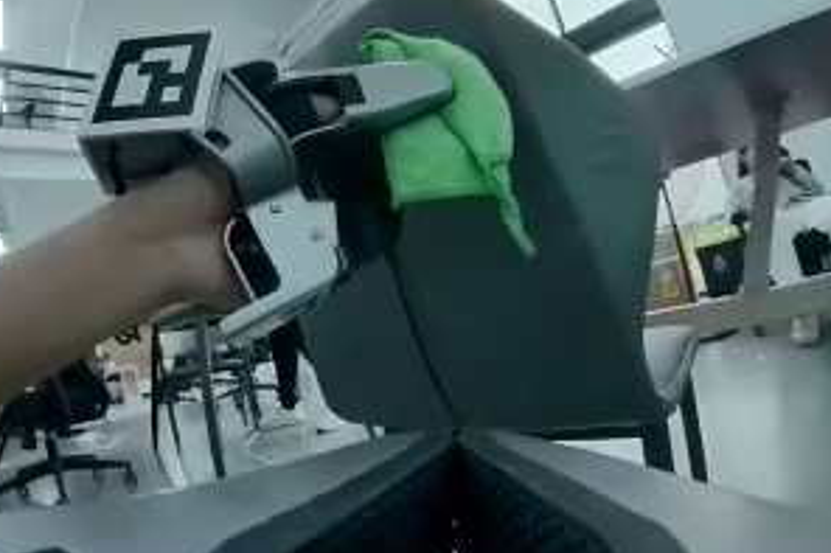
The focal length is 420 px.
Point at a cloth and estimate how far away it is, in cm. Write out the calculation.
Pixel: (447, 138)
Opposite edges: (384, 155), (511, 132)
Size in pixels = sqrt((511 - 384)**2 + (155 - 132)**2) = 129 px
Real size ~ 7.6 cm
Distance = focal length * real size / size in pixels = 420 * 7.6 / 129 = 24.7 cm
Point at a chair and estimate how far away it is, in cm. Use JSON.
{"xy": [565, 265], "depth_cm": 30.4}
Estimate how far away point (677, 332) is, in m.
0.566
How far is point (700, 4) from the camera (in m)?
2.981
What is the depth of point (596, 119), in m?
0.317
